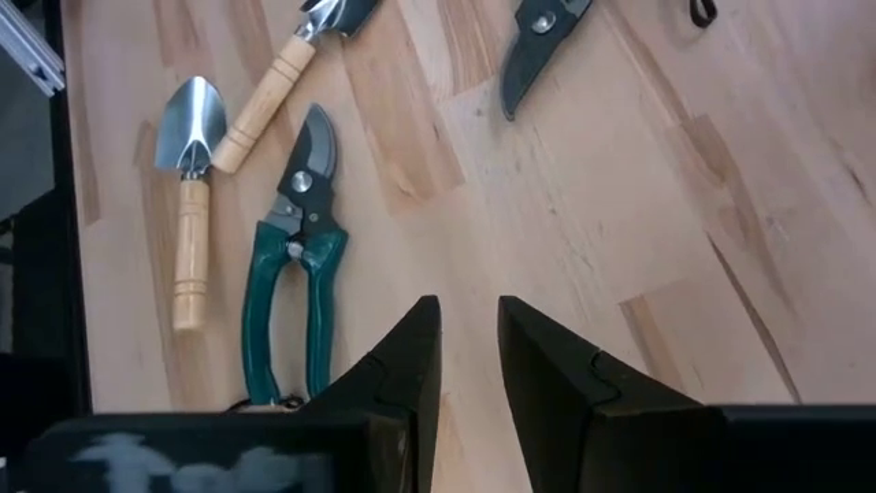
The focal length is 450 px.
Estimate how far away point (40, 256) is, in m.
0.326
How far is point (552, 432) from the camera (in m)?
0.073
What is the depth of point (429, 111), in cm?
24.0
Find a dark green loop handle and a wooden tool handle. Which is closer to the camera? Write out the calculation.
Dark green loop handle: at (323, 248), depth ≈ 23.3 cm
Wooden tool handle: at (296, 54), depth ≈ 26.2 cm
Comparison: 23.3 < 26.2
Closer: dark green loop handle
